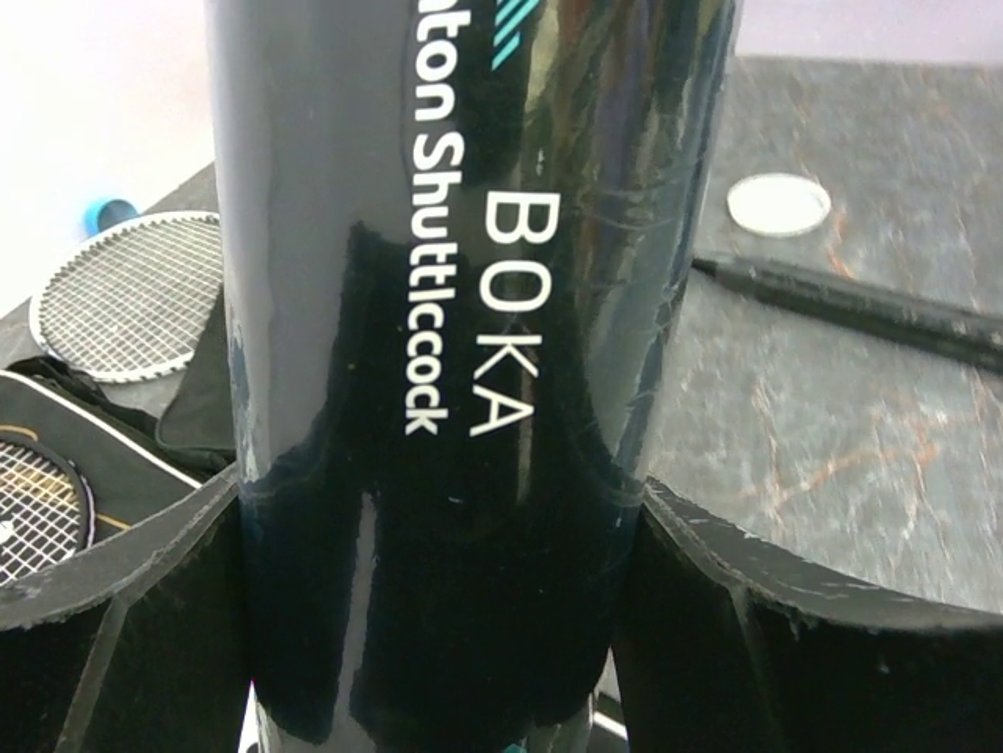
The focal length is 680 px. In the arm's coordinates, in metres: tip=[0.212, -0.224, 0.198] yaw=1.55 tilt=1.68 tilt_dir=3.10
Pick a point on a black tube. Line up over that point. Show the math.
Black tube: pixel (466, 140)
Where the gripper would land: (536, 741)
Error right in the picture ≈ 0.023 m, ignoring height (the point only appears left of the landing spot because of the viewpoint)
Error up in the picture ≈ -0.030 m, ignoring height (the point only appears above the landing spot because of the viewpoint)
Picture right, in the arm's axes = (cos(yaw), sin(yaw)) = (cos(1.55), sin(1.55)) = (0.021, 1.000)
Picture up, in the arm's axes = (-sin(yaw), cos(yaw)) = (-1.000, 0.021)
Move = error right * picture right + error up * picture up = 0.023 * (0.021, 1.000) + (-0.030) * (-1.000, 0.021) = (0.030, 0.022) m
Target = tip + move = (0.212, -0.224) + (0.030, 0.022) = (0.242, -0.202) m
Distance to move = sqrt(0.030^2 + 0.022^2) = 0.037 m
Already lined up (within 0.02 m)? 0.037 >= 0.02, so no
